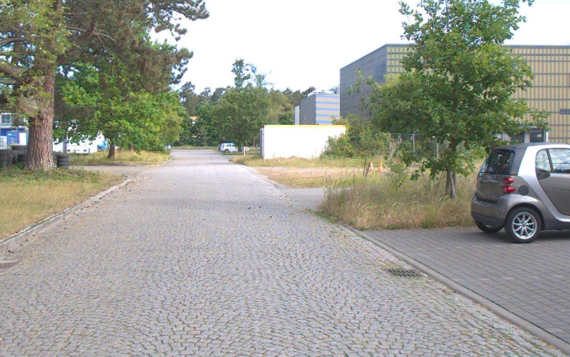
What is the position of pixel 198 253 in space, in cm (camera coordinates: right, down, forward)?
(-123, 102, 1011)

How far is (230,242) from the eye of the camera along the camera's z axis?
36.9ft

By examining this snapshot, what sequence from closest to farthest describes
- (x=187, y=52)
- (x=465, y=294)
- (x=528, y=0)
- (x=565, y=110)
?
(x=465, y=294) < (x=528, y=0) < (x=187, y=52) < (x=565, y=110)

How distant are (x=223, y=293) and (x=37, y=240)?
5.86 m

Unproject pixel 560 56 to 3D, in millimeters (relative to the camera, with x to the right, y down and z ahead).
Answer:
(26591, -11217, 69796)

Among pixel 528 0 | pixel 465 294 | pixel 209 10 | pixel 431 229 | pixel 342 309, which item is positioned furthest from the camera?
pixel 209 10

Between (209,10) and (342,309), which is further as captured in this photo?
(209,10)

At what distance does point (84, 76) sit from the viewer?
161ft

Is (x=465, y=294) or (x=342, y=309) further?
(x=465, y=294)

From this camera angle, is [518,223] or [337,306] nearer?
[337,306]

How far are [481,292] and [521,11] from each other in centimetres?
928

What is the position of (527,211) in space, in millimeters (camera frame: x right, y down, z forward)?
(3966, 509, 11925)

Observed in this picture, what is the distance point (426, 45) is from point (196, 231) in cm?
643

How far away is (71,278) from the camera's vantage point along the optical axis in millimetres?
8383

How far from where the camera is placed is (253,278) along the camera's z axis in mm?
8284

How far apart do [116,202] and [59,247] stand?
28.0 feet

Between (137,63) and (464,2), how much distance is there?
19.2 meters

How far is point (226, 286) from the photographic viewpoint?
7.71m

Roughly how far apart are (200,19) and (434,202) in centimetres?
1741

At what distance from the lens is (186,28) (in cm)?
2776

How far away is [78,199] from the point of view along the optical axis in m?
18.3

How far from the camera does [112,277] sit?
8.26m

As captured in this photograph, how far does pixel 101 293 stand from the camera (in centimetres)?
733
